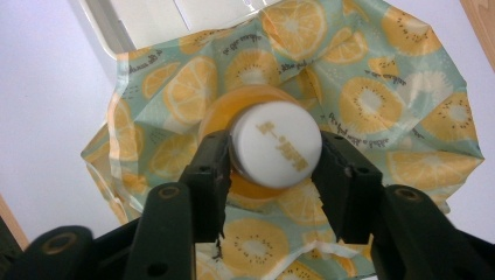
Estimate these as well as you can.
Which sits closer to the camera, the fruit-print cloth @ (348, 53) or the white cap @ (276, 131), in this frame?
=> Looks like the white cap.
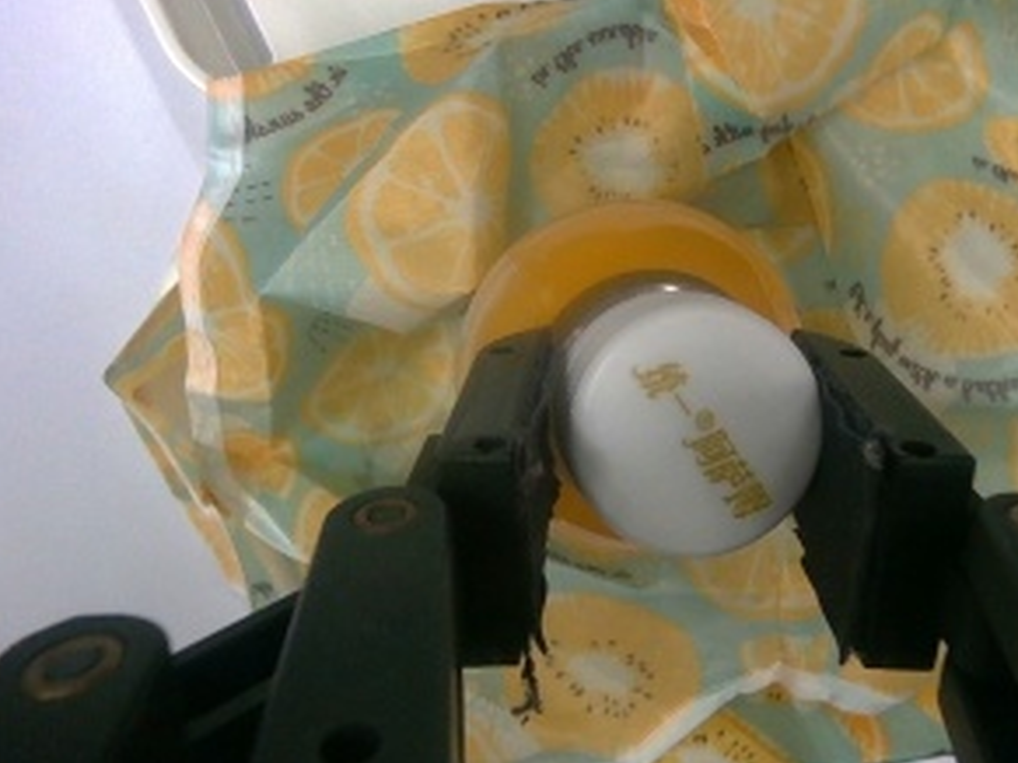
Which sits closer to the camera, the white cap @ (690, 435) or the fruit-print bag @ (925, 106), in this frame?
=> Looks like the white cap.
